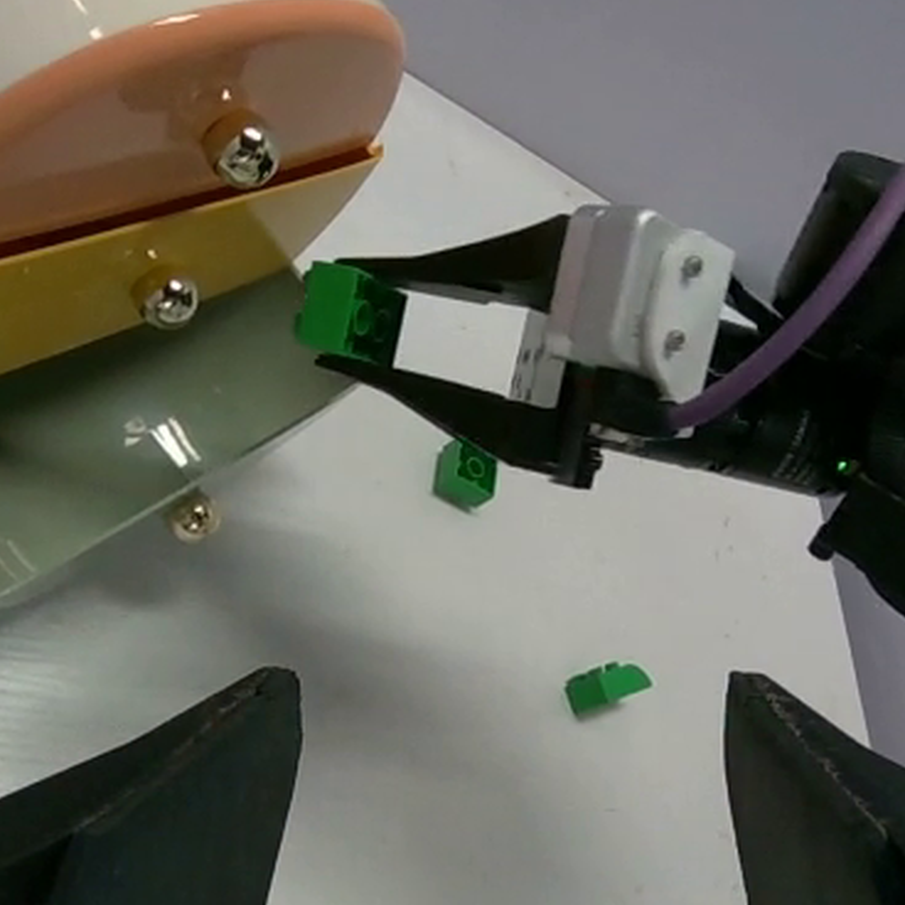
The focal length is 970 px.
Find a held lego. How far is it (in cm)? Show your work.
Location: (345, 308)
Edge pixels: (304, 303), (402, 323)
Apparent size = sqrt((402 - 304)**2 + (323 - 303)**2) = 100 px
True size ~ 3.8 cm
Distance from the camera = focal length * true size / apparent size = 970 * 3.8 / 100 = 36.9 cm
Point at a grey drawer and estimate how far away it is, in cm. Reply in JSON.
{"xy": [45, 490], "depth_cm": 34.9}
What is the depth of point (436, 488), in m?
0.60
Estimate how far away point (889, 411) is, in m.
0.33
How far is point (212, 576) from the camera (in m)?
0.48
